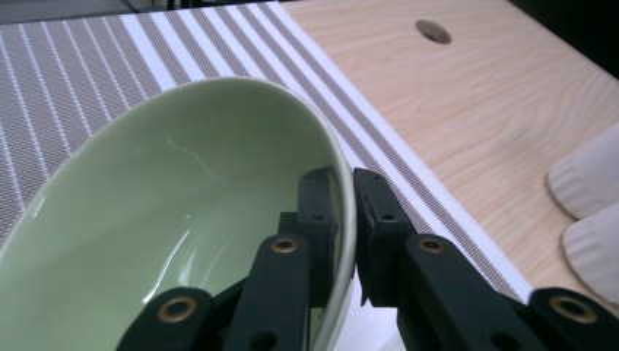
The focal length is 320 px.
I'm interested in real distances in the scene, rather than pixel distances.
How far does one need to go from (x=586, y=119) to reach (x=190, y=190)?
0.437 metres

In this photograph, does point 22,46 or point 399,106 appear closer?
point 22,46

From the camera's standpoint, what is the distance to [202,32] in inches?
10.54

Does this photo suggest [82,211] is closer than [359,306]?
Yes

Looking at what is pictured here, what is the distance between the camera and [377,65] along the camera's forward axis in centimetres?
31.0

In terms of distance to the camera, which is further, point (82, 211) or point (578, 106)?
point (578, 106)

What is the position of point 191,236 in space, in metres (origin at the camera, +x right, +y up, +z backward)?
(-0.062, -0.032, -0.167)

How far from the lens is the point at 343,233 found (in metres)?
0.082

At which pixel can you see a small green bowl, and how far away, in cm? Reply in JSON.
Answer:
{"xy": [167, 211], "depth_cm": 16.1}

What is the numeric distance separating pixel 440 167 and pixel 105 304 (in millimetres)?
231

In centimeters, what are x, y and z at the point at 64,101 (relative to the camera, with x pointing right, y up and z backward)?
(-15.3, 4.6, -19.5)

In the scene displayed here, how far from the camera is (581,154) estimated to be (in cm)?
24.8

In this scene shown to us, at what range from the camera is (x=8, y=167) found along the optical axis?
165mm

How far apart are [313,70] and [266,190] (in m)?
0.151

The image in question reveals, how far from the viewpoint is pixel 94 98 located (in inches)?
7.95

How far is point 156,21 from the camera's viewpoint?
0.260 m

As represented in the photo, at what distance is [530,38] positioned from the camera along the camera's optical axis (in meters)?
0.458

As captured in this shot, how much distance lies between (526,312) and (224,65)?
0.249 m
